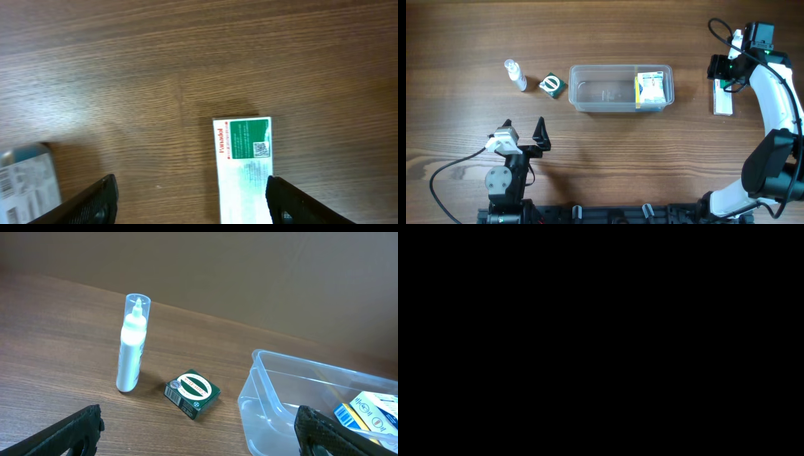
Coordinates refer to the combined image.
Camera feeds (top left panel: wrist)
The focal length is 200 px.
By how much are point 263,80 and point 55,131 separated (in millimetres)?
225

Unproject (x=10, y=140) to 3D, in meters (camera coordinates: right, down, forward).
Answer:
(-0.202, 0.031, 0.216)

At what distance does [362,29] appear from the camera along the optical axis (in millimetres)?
200

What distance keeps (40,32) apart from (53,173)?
0.485 ft

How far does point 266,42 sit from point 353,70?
0.304 ft

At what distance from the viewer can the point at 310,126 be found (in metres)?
0.205

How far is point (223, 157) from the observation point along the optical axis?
183 mm

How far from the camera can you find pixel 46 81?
211mm

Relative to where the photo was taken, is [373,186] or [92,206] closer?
[92,206]

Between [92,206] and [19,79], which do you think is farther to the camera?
[19,79]

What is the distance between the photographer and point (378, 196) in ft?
0.676

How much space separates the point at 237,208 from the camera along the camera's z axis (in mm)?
188

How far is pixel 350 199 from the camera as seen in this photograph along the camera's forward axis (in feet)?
0.680

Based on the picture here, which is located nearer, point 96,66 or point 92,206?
point 92,206

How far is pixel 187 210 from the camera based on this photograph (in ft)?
0.699

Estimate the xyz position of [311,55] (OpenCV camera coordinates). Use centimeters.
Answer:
(11.6, -5.6, 20.2)

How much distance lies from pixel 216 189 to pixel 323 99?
5.62 inches
